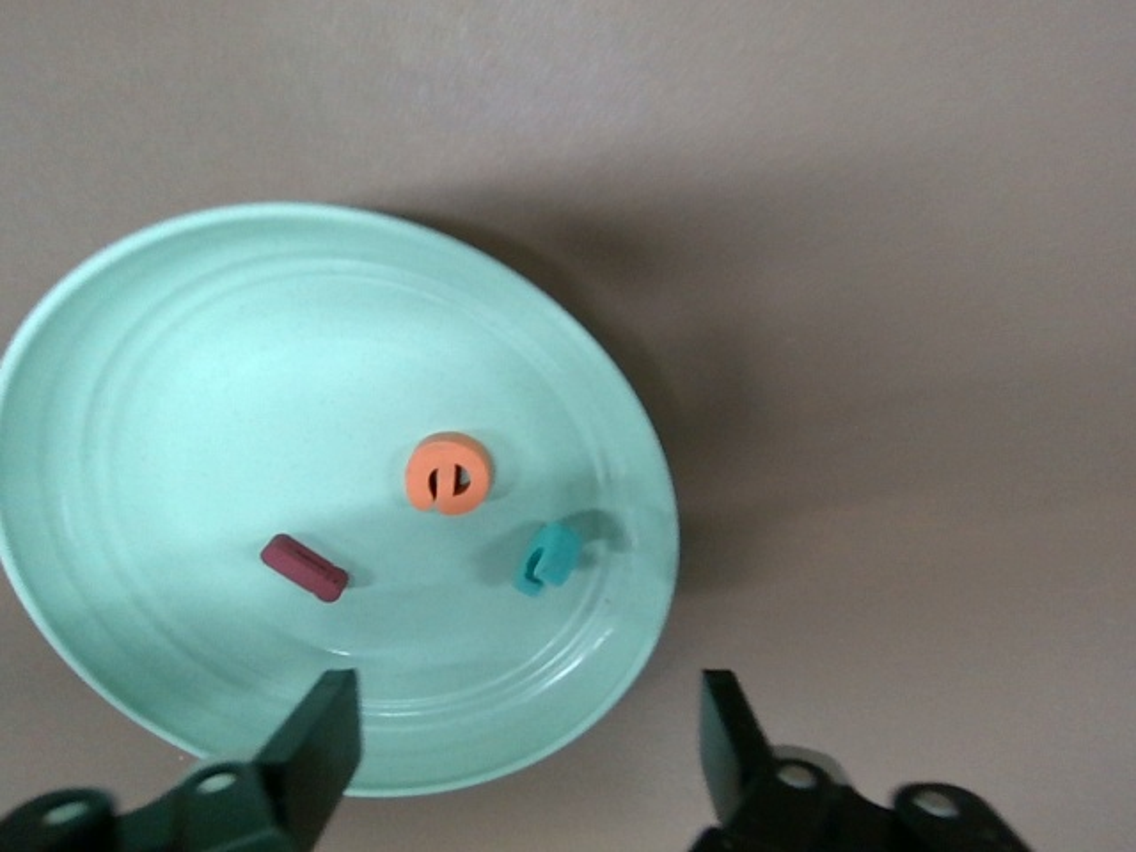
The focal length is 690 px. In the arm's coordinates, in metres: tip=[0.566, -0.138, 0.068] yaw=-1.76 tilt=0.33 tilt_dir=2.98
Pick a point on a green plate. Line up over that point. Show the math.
Green plate: pixel (160, 339)
Spot straight below the gripper: (536, 582)
Offset right in the picture ≈ -0.104 m
Offset up in the picture ≈ 0.071 m
Picture right, in the arm's axes = (cos(yaw), sin(yaw)) = (cos(-1.76), sin(-1.76)) = (-0.188, -0.982)
Picture up, in the arm's axes = (-sin(yaw), cos(yaw)) = (0.982, -0.188)
Move = offset right × picture right + offset up × picture up = -0.104 × (-0.188, -0.982) + 0.071 × (0.982, -0.188) = (0.089, 0.089) m
Goal = tip + move = (0.566, -0.138) + (0.089, 0.089) = (0.655, -0.049) m
Distance to move = √(0.089² + 0.089²) = 0.126 m
Lined up to begin with (within 0.02 m)? 0.126 ≥ 0.02, so no
